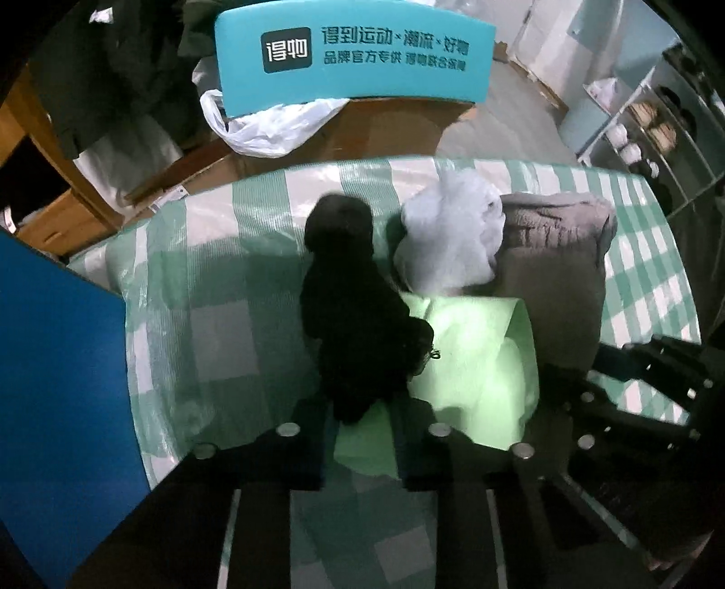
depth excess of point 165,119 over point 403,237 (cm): 25
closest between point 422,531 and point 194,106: point 422,531
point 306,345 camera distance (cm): 13
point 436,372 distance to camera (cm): 11
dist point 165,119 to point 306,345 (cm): 63
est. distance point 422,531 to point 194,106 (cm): 74
